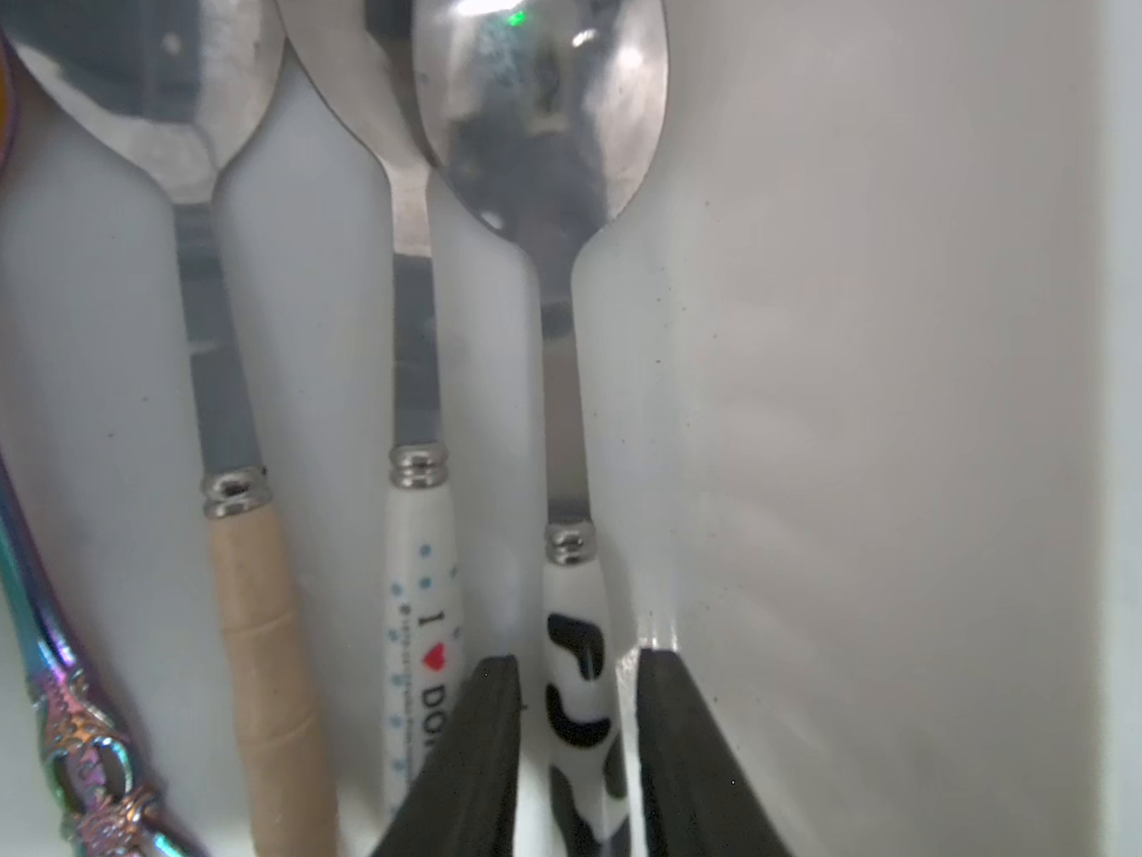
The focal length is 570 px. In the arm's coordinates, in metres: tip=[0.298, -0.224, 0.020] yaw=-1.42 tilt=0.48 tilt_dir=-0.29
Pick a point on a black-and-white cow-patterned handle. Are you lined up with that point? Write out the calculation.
Black-and-white cow-patterned handle: pixel (575, 634)
Where the gripper would land: (570, 677)
Offset right in the image ≈ 0.000 m
Offset up in the image ≈ 0.009 m
Image right, in the arm's axes = (cos(yaw), sin(yaw)) = (cos(-1.42), sin(-1.42)) = (0.150, -0.989)
Image up, in the arm's axes = (-sin(yaw), cos(yaw)) = (0.989, 0.150)
Move = offset right * image right + offset up * image up = 0.000 * (0.150, -0.989) + 0.009 * (0.989, 0.150) = (0.009, 0.001) m
Goal = tip + move = (0.298, -0.224) + (0.009, 0.001) = (0.307, -0.223) m
Distance to move = sqrt(0.009^2 + 0.001^2) = 0.009 m
Lined up (within 0.02 m)? 0.009 < 0.02, so yes
